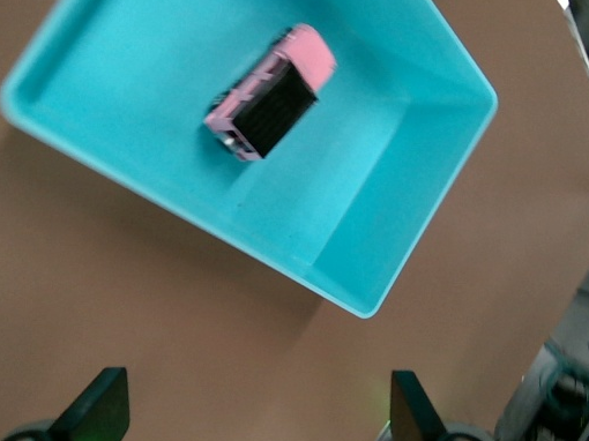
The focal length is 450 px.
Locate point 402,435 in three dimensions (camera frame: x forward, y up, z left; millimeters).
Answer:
(132, -64, -32)

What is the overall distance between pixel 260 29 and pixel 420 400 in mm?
345

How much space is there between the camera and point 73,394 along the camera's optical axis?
1.230 ft

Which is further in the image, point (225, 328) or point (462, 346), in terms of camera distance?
point (462, 346)

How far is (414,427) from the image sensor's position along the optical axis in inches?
4.66

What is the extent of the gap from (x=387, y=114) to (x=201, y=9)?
0.222 m

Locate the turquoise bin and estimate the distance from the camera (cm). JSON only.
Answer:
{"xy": [407, 228], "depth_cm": 41.5}

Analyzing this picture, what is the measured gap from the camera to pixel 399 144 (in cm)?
47.3

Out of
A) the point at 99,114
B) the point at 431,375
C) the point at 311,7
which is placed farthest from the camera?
the point at 431,375

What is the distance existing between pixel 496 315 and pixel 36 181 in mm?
641

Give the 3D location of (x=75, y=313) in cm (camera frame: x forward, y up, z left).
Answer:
(36.0, -7.5, 17.7)

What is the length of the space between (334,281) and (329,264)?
0.023 meters

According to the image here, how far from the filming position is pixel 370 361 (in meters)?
0.560

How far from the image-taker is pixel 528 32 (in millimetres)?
567

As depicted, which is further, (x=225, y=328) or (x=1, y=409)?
(x=225, y=328)

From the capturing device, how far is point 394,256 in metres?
0.411

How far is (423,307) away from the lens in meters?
0.589

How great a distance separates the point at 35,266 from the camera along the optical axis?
336mm
